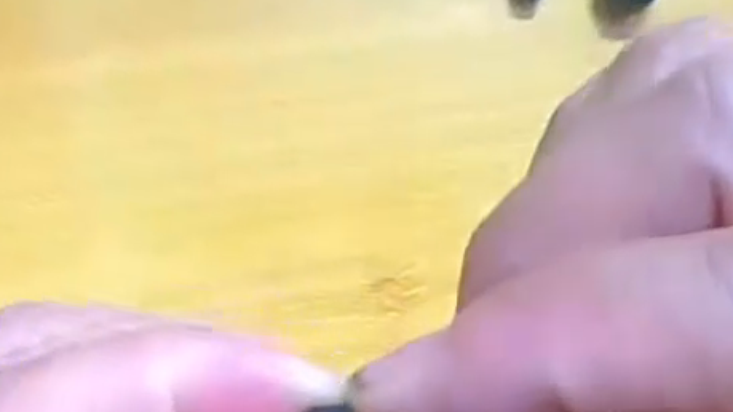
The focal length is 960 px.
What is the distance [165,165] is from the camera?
24.0 cm

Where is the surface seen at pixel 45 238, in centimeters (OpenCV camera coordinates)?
(-8.0, 0.8, 23.8)

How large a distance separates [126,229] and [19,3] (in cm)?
6.2

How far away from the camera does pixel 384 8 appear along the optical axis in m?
0.246

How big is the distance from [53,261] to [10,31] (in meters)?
0.058

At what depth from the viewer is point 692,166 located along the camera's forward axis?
9.5 centimetres

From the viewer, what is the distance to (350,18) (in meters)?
0.245

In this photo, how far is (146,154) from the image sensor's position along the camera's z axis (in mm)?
240

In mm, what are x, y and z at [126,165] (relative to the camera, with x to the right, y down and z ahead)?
(-60, -10, 240)

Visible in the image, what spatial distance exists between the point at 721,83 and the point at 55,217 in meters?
0.182

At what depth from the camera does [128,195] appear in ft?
0.786

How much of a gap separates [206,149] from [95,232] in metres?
0.034

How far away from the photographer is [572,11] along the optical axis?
10.04 inches

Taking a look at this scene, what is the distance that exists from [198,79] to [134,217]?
1.51 inches

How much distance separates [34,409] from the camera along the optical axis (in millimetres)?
101

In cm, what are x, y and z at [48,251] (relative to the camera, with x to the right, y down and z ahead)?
(-7.9, 1.1, 23.8)

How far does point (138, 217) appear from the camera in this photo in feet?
0.782

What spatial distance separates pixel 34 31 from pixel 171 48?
1.34 inches
